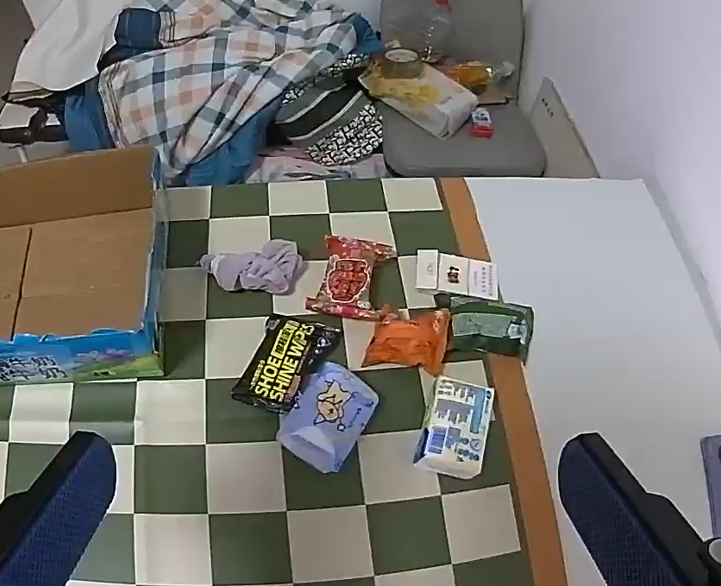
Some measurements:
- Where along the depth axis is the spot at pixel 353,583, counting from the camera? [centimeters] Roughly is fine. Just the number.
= 47
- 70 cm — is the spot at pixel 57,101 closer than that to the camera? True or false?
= False.
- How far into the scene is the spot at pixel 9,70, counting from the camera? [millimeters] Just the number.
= 1931
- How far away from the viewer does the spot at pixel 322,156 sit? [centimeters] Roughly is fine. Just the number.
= 125
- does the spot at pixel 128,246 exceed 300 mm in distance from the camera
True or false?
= True.
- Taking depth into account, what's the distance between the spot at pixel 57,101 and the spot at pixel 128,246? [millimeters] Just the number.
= 829
